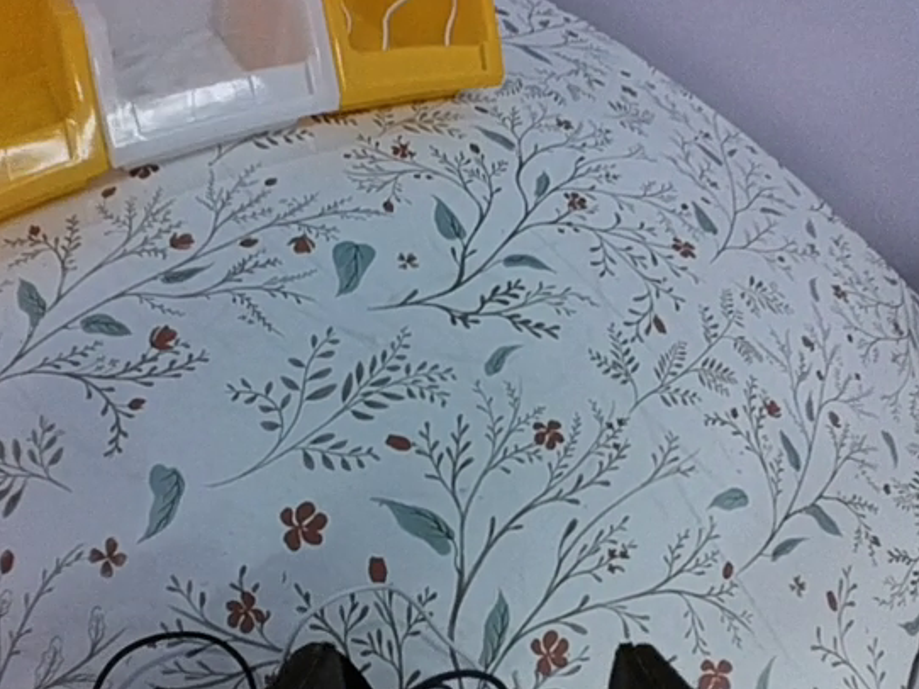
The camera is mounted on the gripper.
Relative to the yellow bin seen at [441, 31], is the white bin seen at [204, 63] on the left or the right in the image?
left
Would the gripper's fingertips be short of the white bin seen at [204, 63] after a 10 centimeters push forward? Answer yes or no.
Yes.
